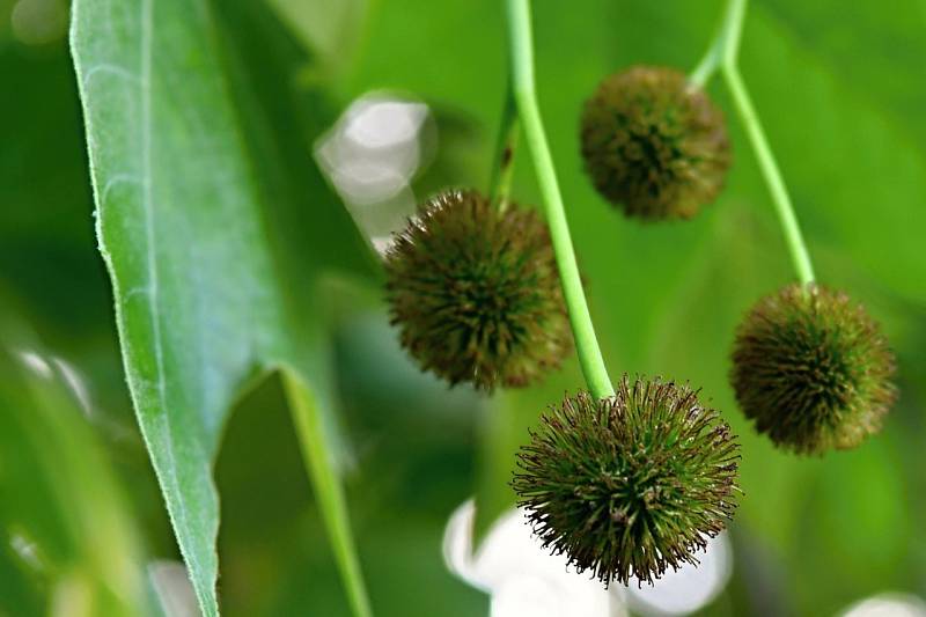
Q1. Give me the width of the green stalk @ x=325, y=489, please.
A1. 0.4 cm

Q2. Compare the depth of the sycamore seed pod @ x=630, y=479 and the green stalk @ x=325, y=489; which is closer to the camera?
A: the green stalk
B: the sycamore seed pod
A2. B: the sycamore seed pod

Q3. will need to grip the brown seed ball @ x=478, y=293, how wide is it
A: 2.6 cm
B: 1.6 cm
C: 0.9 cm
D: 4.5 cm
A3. A: 2.6 cm

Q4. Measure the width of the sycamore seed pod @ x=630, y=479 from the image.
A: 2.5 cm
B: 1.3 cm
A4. A: 2.5 cm

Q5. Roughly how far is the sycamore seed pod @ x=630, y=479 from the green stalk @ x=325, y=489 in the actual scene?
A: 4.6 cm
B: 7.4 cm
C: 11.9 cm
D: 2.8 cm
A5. B: 7.4 cm

